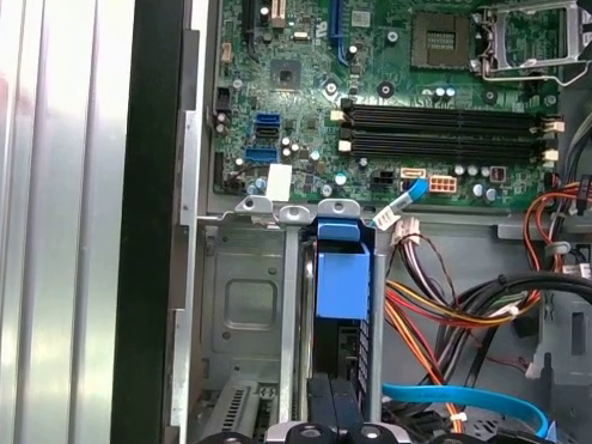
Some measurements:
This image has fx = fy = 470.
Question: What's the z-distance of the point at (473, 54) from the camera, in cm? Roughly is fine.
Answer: Looks like 34 centimeters.

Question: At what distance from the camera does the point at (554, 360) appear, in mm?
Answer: I'd estimate 293 millimeters.

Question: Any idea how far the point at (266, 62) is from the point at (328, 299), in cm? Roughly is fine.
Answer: roughly 21 centimeters

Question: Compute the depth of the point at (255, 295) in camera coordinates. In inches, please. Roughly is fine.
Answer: The camera is 14 inches from the point at (255, 295).

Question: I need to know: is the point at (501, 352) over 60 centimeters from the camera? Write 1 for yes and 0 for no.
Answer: 0

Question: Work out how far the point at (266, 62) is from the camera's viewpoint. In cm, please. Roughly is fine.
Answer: Around 34 centimeters.

